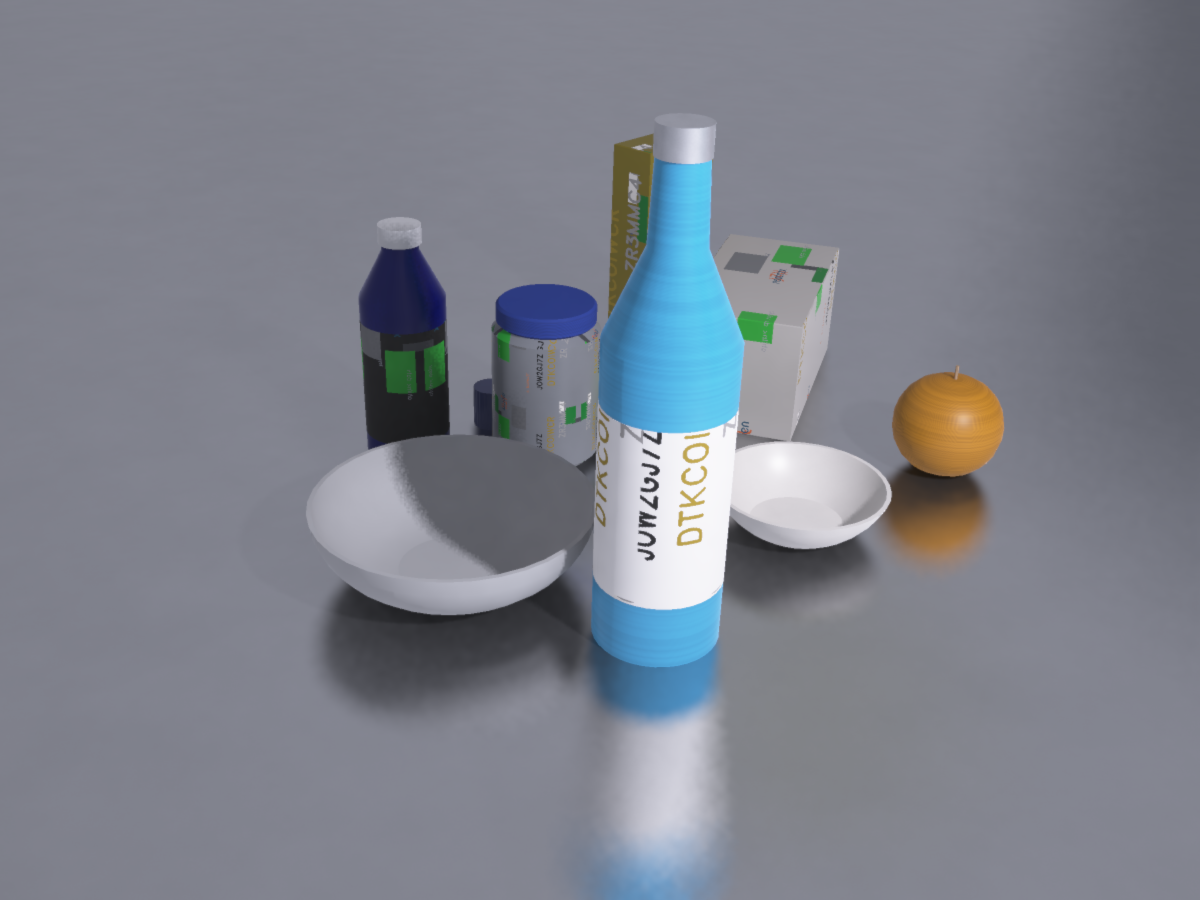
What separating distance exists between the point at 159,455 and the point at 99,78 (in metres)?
1.269

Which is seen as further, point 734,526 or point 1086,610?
point 734,526

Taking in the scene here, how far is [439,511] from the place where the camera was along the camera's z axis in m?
0.857

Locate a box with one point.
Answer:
(778, 325)

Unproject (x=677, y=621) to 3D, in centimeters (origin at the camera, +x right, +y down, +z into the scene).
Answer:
(4.3, 9.6, 72.0)

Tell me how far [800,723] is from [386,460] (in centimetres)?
32.6

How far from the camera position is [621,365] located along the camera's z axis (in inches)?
25.88

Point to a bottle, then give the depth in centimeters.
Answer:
(403, 340), 88.9 centimeters

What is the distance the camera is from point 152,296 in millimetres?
1204

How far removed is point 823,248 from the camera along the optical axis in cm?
109.2

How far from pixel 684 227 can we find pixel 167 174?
109.2cm

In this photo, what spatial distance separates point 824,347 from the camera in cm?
111.5

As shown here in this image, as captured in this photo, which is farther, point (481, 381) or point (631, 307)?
point (481, 381)

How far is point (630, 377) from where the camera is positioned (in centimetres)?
65.6

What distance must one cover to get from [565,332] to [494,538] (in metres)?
0.150

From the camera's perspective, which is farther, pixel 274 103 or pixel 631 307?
pixel 274 103

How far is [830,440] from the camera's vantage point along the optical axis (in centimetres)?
98.7

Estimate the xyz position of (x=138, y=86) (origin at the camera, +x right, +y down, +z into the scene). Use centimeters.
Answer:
(-69.3, -54.6, 193.7)

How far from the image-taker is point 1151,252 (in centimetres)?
139.8
